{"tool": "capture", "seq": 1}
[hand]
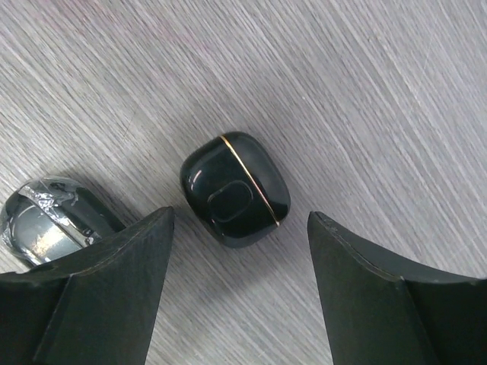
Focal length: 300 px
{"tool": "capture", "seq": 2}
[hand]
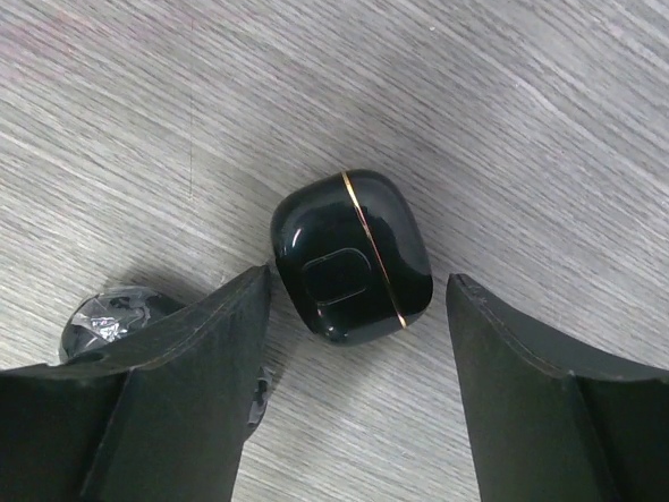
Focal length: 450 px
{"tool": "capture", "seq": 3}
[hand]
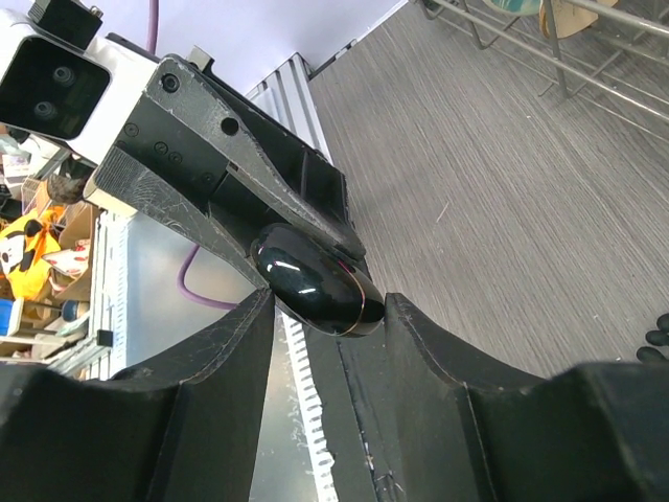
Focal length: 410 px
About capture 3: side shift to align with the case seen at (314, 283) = left by 0.4 centimeters
